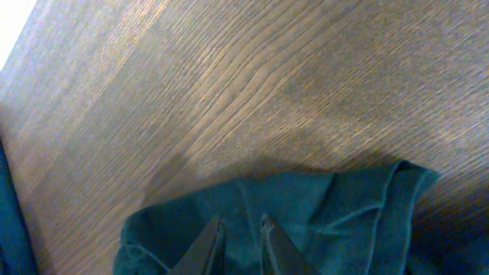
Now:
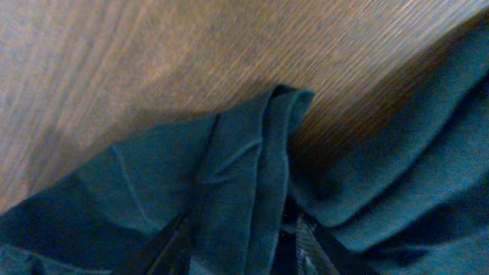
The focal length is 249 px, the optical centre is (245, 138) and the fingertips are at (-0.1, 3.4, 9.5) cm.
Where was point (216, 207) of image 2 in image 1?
[329, 258]
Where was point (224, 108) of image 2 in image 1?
[340, 168]
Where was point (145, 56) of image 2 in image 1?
[277, 113]
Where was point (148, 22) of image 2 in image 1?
[286, 88]
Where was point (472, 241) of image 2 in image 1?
out of view
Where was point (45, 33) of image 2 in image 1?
[199, 82]
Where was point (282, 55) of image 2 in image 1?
[405, 134]
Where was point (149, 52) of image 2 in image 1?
[281, 111]
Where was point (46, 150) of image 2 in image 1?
[169, 172]
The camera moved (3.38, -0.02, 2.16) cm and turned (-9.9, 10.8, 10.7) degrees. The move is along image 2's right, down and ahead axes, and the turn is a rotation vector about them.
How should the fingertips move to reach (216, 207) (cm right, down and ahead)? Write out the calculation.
Same point in image 1: (329, 258)
Lens distortion: small
Without the rotation = (329, 258) rotated by (9.9, -10.8, -10.7) degrees = (291, 193)
Parallax in x = 291 - 216 = 75 px
Pixels from centre = 291 - 245 = 46 px
Depth = (focal length * move right - pixels from centre * move ahead) / parallax = (249 * 3.38 - 46 * 2.16) / 75 = (841.62 - 99.36) / 75 = 742.26 / 75 = 9.9 cm
Right of the camera = (x - centre x) * depth / focal length = (216 - 245) * 9.9 / 249 = -1.2 cm
Down from the camera = (y - centre y) * depth / focal length = (207 - 138) * 9.9 / 249 = 2.7 cm
Offset = (right, down, depth) - fingertips = (-1.2, 2.7, 9.9) - (-0.1, 3.4, 9.5) = (-1.1, -0.7, 0.4) cm
Between the fingers? maybe
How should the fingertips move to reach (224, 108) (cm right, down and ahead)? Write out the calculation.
Same point in image 1: (340, 168)
Lens distortion: small
Without the rotation = (340, 168) rotated by (9.9, -10.8, -10.7) degrees = (289, 112)
Parallax in x = 289 - 224 = 65 px
Pixels from centre = 289 - 245 = 44 px
Depth = (focal length * move right - pixels from centre * move ahead) / parallax = (249 * 3.38 - 44 * 2.16) / 65 = (841.62 - 95.04) / 65 = 746.58 / 65 = 11.5 cm
Right of the camera = (x - centre x) * depth / focal length = (224 - 245) * 11.5 / 249 = -1.0 cm
Down from the camera = (y - centre y) * depth / focal length = (108 - 138) * 11.5 / 249 = -1.4 cm
Offset = (right, down, depth) - fingertips = (-1.0, -1.4, 11.5) - (-0.1, 3.4, 9.5) = (-0.9, -4.8, 2.0) cm
Between the fingers? no
